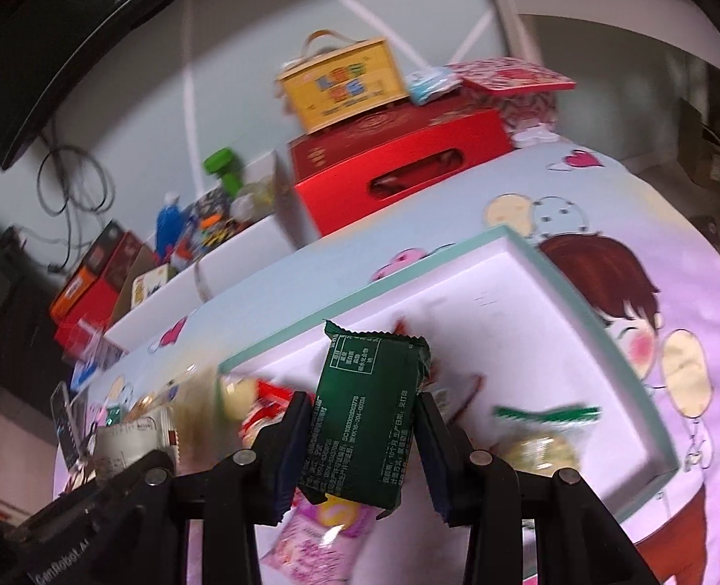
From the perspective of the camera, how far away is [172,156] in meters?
0.546

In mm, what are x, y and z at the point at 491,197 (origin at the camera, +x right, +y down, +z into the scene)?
(141, -105, 300)

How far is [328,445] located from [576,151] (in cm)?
42.6

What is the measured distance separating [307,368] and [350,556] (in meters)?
0.161

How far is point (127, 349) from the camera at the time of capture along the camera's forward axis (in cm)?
45.7

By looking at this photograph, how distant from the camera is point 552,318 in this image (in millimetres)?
198

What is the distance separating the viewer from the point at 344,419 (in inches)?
4.32

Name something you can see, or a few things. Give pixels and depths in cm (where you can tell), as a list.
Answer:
- pink packet (319, 551): 12.5 cm
- green-topped clear packet (543, 436)

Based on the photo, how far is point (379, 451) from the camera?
0.332 ft

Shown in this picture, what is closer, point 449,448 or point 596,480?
point 449,448

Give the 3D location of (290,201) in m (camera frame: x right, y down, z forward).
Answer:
(-0.118, -0.156, 0.500)

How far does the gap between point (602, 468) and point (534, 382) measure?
0.258 feet

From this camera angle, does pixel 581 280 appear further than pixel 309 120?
No

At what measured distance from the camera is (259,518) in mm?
62

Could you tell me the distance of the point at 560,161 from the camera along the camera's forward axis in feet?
0.960

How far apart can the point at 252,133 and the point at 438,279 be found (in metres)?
0.540

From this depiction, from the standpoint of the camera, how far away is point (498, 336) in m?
0.208

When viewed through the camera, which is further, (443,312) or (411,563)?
(443,312)
